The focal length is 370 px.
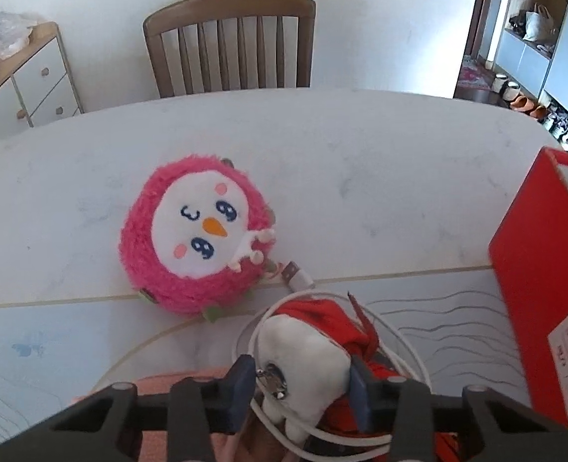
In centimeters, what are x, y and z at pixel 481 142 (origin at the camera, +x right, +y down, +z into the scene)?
(22.8, -11.0, 38.5)

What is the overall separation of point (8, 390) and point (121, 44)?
105.3 centimetres

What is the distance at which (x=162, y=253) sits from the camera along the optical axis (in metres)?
0.202

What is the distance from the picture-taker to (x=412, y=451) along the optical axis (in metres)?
0.058

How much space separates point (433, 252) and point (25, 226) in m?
0.384

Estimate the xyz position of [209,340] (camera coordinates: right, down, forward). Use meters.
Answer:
(-0.049, 0.070, 0.231)

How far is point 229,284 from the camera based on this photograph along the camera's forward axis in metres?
0.209

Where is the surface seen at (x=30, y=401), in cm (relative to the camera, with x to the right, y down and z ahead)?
(-18.3, 11.2, 19.6)

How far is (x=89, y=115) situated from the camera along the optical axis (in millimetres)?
451

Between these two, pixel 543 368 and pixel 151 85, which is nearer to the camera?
pixel 543 368

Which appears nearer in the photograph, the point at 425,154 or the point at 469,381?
the point at 469,381

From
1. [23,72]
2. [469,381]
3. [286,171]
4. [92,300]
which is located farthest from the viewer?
[23,72]

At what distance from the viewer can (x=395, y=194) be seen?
32.1cm

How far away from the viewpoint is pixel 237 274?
8.23 inches

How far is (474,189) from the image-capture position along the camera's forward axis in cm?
32.7

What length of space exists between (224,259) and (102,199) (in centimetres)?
19.4

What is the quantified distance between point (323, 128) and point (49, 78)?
90.5 cm

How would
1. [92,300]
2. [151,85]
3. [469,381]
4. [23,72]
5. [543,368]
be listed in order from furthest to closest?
1. [151,85]
2. [23,72]
3. [92,300]
4. [469,381]
5. [543,368]

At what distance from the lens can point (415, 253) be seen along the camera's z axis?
0.902ft

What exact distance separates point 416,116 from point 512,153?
4.90 inches

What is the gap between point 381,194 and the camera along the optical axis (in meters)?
0.320

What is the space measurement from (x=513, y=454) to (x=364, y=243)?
234 mm

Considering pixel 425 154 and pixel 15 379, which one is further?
pixel 425 154
